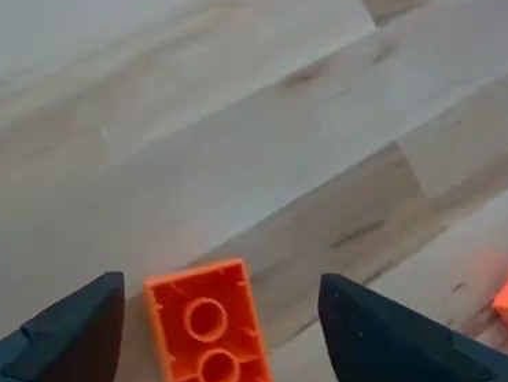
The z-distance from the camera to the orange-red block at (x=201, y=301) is 5.3 inches.
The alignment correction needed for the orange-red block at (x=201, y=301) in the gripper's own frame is 0.3 inches to the left and 0.6 inches down.
